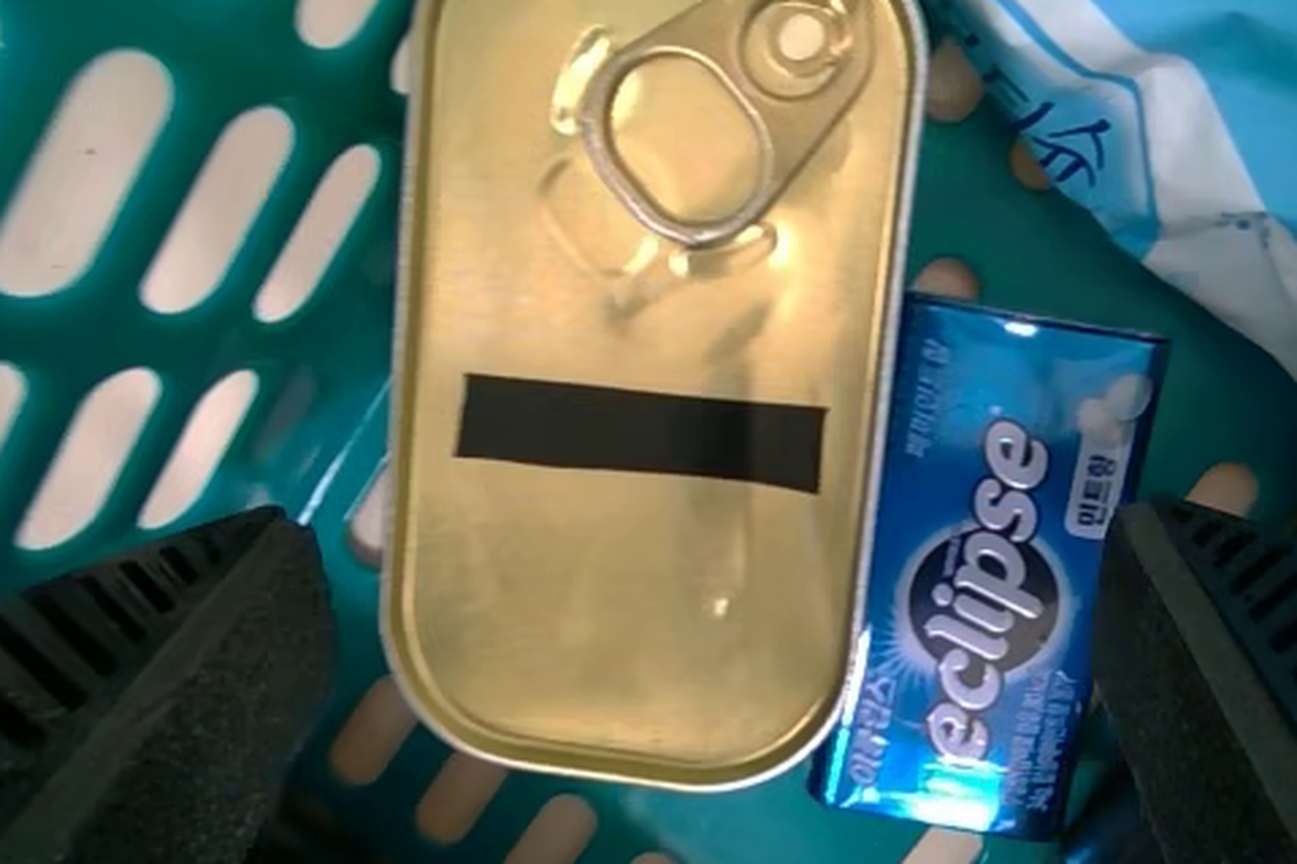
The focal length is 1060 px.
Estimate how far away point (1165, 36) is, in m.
0.12
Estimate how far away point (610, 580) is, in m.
0.12
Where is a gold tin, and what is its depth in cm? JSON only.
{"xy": [664, 117], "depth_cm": 11.7}
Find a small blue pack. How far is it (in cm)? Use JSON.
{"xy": [1019, 415], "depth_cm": 14.5}
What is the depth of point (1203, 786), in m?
0.09
